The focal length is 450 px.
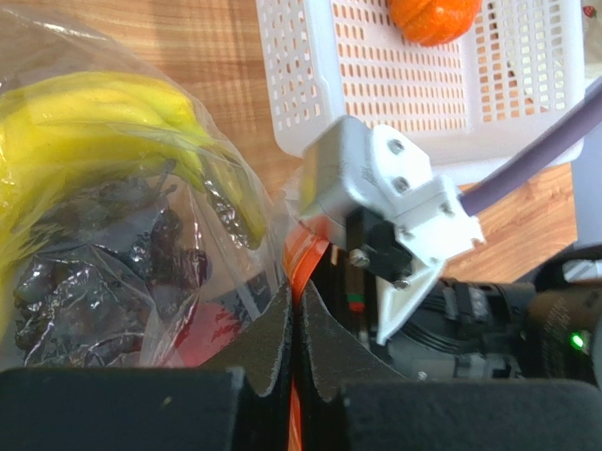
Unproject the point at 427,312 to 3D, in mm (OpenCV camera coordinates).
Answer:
(56, 39, 198)

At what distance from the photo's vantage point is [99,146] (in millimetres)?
224

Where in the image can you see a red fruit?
[199,327]

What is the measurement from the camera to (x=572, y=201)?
27.37 inches

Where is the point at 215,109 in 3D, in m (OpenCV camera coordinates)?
(-0.057, -0.078, 0.300)

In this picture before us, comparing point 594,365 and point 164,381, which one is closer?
point 164,381

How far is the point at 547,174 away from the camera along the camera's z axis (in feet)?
2.084

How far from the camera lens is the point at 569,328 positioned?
148 mm

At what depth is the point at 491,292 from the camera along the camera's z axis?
0.210 meters

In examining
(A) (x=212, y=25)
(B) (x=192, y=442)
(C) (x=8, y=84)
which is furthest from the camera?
(A) (x=212, y=25)

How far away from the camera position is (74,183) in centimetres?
23.1

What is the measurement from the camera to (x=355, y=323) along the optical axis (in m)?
0.174

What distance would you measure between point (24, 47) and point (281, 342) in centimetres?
22.4

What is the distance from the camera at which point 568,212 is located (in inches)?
26.91

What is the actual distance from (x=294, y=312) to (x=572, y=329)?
97mm

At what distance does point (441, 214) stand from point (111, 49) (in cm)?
21.7

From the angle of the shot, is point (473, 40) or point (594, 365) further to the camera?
point (473, 40)

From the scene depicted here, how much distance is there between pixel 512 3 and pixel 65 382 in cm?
53.7
